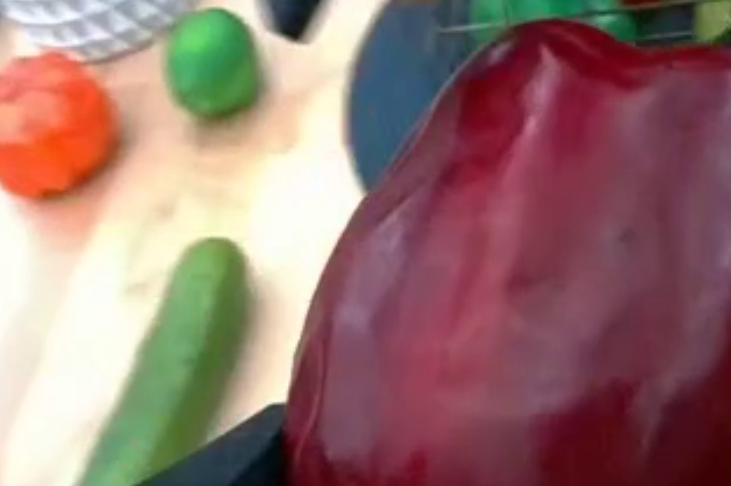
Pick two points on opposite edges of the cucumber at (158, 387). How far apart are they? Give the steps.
Real span ≈ 3.6 cm
Edge pixels: (129, 374), (212, 412)
Span in pixels = √((212 − 129)² + (412 − 374)²) = 91 px
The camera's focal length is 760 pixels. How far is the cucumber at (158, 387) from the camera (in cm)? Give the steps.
Depth = focal length × real span ÷ span in pixels = 760 × 3.6 ÷ 91 = 30.1 cm
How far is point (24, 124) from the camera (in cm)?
39.2
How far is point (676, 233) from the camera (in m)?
0.076
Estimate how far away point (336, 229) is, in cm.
37.6
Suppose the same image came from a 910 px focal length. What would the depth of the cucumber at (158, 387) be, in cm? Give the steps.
Depth = focal length × real span ÷ span in pixels = 910 × 3.6 ÷ 91 = 36.0 cm
